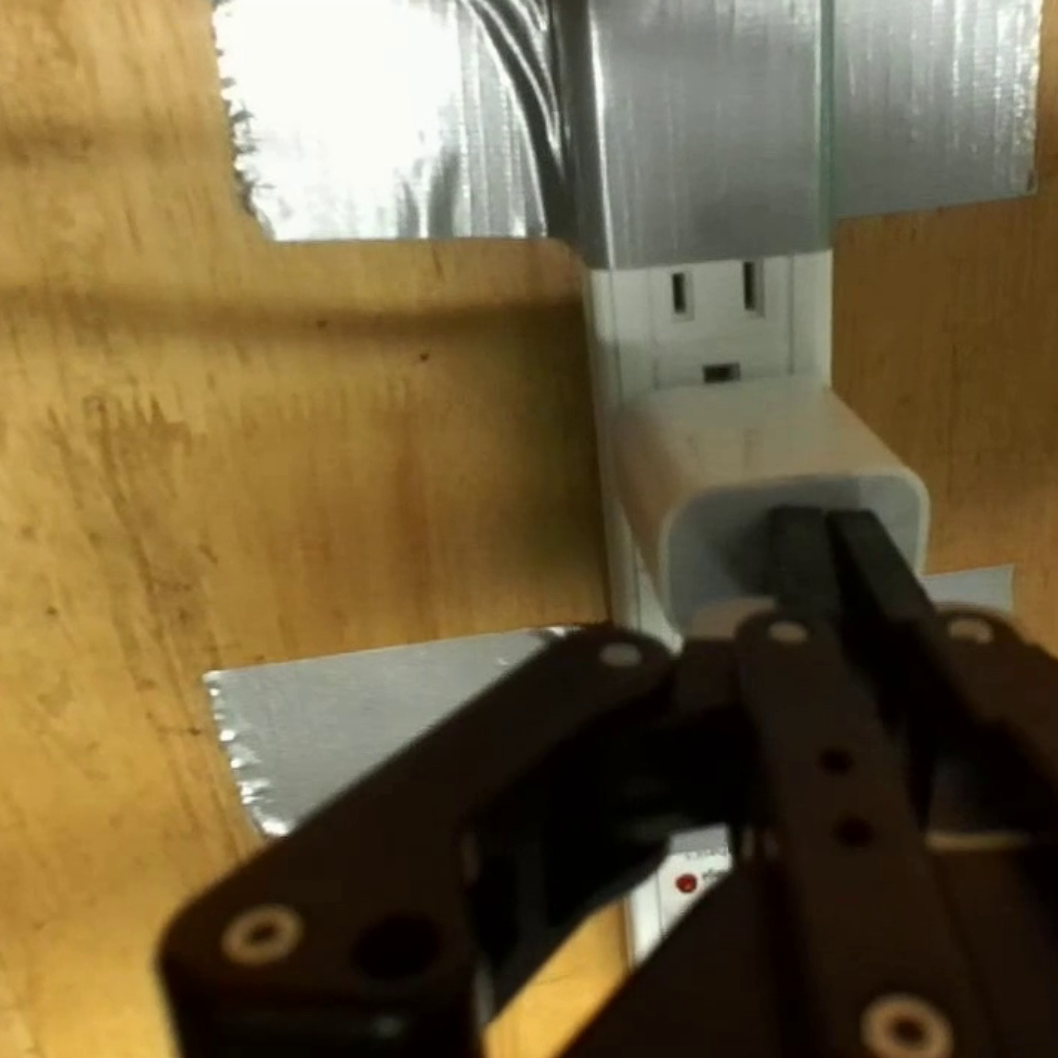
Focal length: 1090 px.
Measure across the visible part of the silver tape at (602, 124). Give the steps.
Actual size ~ 15.4 cm
Edge pixels: (234, 133), (1033, 133)
Size in pixels = 1033 - 234 = 799 px
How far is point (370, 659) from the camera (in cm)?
24.9
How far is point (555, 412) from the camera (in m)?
0.230
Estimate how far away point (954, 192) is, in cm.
22.2
